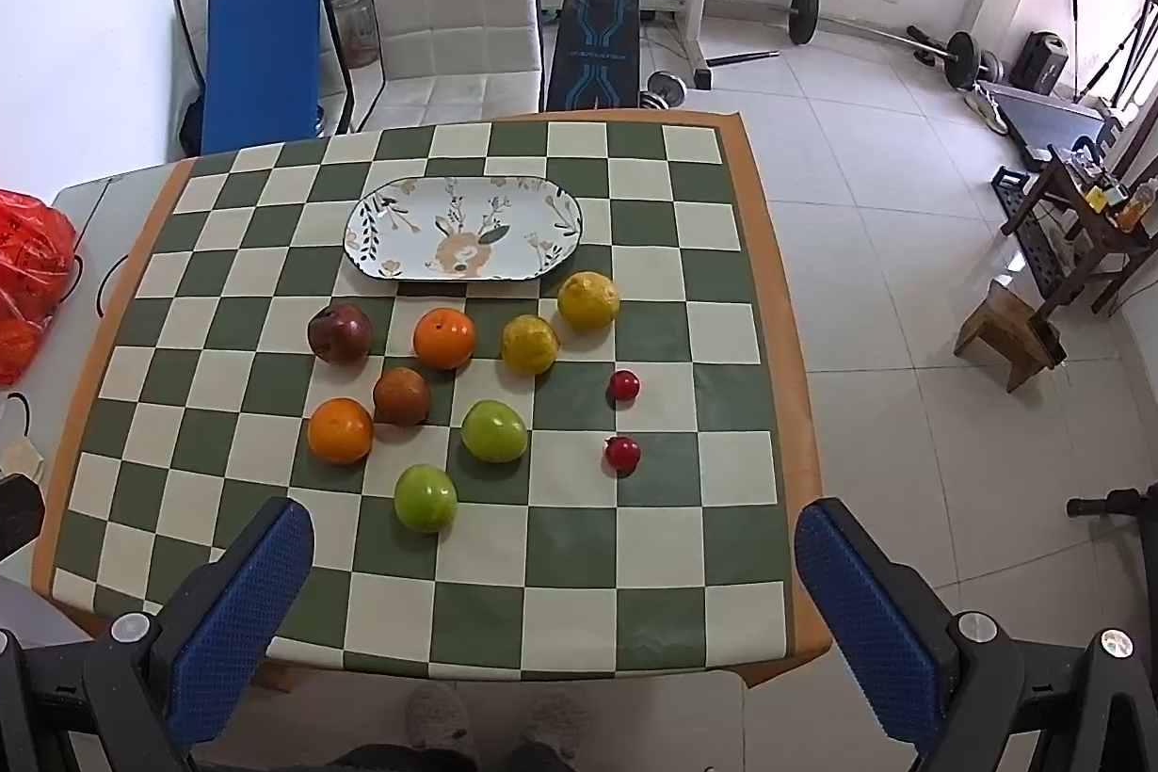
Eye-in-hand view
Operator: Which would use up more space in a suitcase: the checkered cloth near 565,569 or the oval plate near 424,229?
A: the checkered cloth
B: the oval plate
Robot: A
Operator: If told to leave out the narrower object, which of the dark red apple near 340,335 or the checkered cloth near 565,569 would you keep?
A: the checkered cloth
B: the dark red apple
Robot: A
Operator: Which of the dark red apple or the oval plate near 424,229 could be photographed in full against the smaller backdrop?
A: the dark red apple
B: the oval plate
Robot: A
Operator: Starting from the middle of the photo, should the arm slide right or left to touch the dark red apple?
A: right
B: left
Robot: B
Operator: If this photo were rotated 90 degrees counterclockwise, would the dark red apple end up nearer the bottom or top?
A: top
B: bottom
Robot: B
